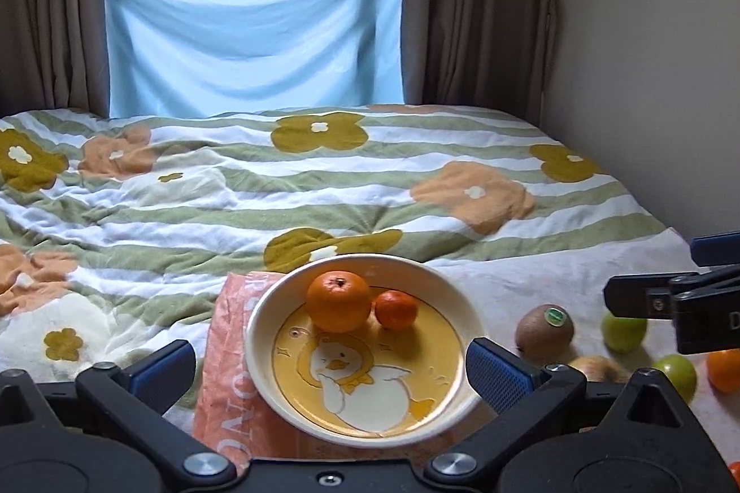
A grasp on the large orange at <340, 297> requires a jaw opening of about 2.2 inches.
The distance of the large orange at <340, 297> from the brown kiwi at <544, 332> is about 7.1 inches.
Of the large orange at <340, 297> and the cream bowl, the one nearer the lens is the large orange.
